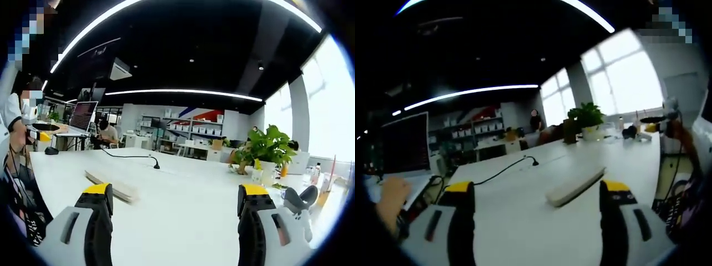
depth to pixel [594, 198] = 24.4 cm
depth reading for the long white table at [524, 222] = 20.9 cm
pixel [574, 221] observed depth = 18.4 cm
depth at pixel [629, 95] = 179.3 cm
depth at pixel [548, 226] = 18.5 cm
